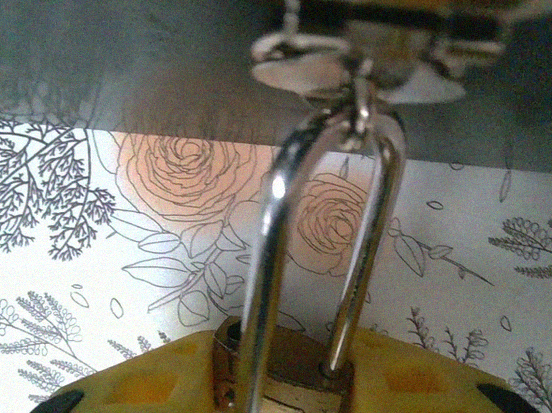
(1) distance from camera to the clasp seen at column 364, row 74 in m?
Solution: The depth is 0.053 metres.
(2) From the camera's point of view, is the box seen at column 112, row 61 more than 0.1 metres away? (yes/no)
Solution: No.
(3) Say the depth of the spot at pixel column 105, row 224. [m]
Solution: 0.097 metres from the camera.
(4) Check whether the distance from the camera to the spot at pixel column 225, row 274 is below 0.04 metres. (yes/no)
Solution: No.
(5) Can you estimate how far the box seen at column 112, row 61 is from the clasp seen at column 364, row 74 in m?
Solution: 0.040 metres or so.
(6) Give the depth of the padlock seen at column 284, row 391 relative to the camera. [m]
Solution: That's 0.072 metres.
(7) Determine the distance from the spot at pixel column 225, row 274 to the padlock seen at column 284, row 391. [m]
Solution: 0.034 metres
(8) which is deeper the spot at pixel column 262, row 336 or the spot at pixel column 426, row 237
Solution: That's the spot at pixel column 426, row 237.
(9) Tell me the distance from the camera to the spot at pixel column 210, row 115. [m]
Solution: Looks like 0.079 metres.
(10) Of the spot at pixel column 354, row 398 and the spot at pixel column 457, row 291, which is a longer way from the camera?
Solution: Probably the spot at pixel column 457, row 291.
